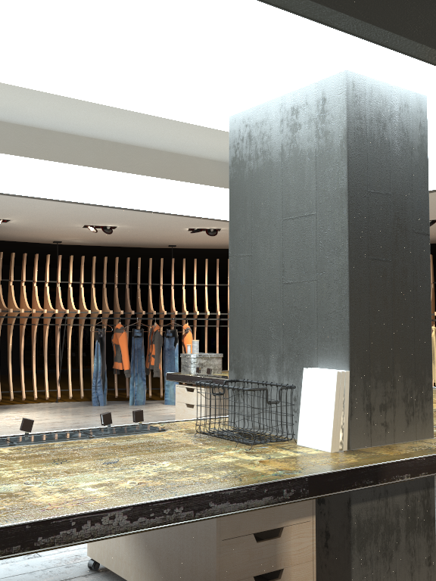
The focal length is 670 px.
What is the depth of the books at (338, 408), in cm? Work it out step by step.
Edges: (346, 373), (330, 451)
Actual size ~ 37.5 cm
Size in pixels = sqrt((346 - 330)**2 + (451 - 373)**2) = 80 px
Depth = focal length * actual size / size in pixels = 670 * 37.5 / 80 = 314.1 cm
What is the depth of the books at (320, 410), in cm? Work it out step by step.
Edges: (326, 368), (318, 450)
Actual size ~ 38.4 cm
Size in pixels = sqrt((326 - 318)**2 + (450 - 368)**2) = 82 px
Depth = focal length * actual size / size in pixels = 670 * 38.4 / 82 = 313.8 cm
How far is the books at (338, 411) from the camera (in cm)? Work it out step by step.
Edges: (348, 371), (333, 452)
Actual size ~ 38.8 cm
Size in pixels = sqrt((348 - 333)**2 + (452 - 371)**2) = 82 px
Depth = focal length * actual size / size in pixels = 670 * 38.8 / 82 = 317.0 cm
